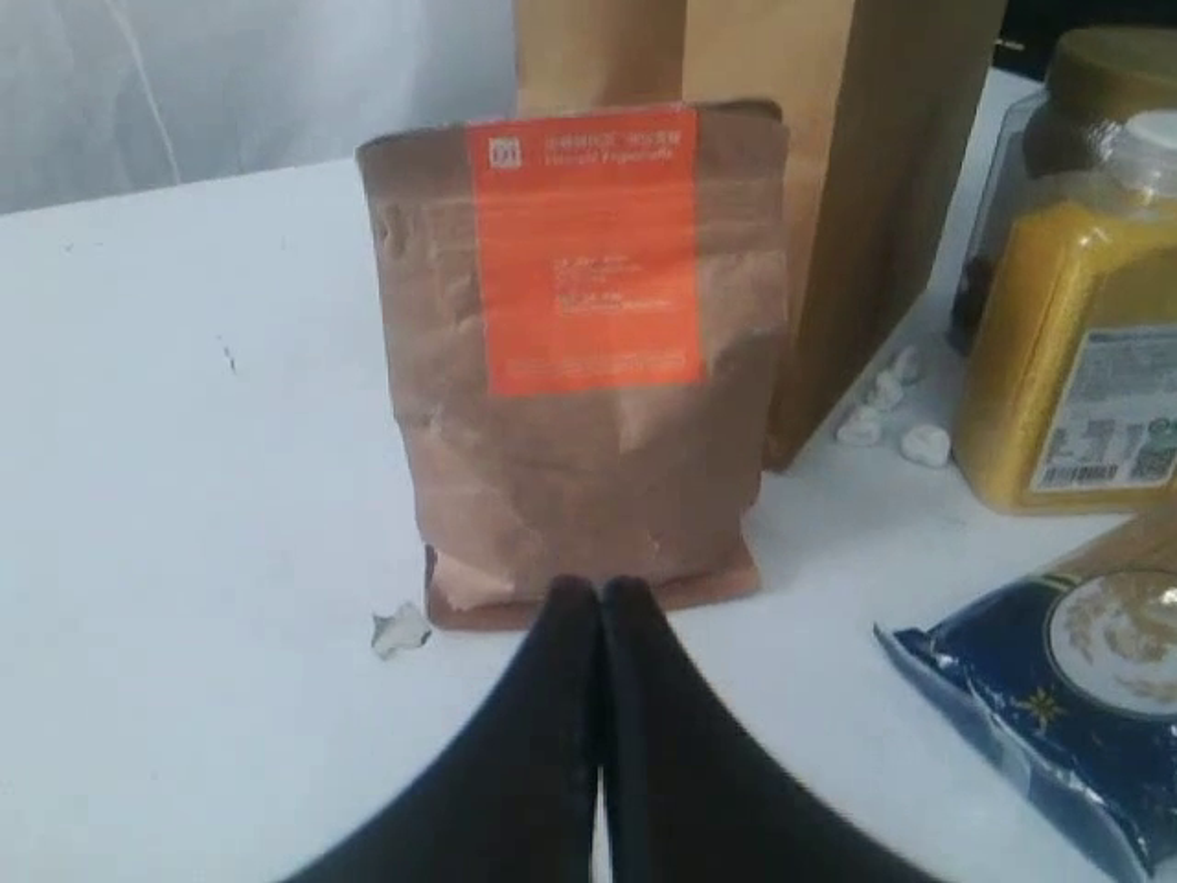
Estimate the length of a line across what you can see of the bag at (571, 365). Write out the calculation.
True size ≈ 12.3 cm
Opposite edges: (393, 388), (780, 340)
Apparent size = √((780 − 393)² + (388 − 340)²) = 390 px
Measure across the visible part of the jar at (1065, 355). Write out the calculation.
True size ≈ 13.4 cm
Opposite edges: (1065, 173), (1065, 510)
Apparent size = 510 − 173 = 337 px
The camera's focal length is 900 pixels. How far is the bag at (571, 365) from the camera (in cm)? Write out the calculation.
Depth = focal length × true size ÷ apparent size = 900 × 12.3 ÷ 390 = 28.4 cm
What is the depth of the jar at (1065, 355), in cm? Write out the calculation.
Depth = focal length × true size ÷ apparent size = 900 × 13.4 ÷ 337 = 35.8 cm
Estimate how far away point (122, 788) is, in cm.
27.8
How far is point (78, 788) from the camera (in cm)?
27.8
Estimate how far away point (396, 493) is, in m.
0.388
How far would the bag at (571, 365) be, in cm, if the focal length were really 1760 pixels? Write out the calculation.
Depth = focal length × true size ÷ apparent size = 1760 × 12.3 ÷ 390 = 55.5 cm
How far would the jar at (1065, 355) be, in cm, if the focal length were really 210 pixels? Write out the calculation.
Depth = focal length × true size ÷ apparent size = 210 × 13.4 ÷ 337 = 8.4 cm
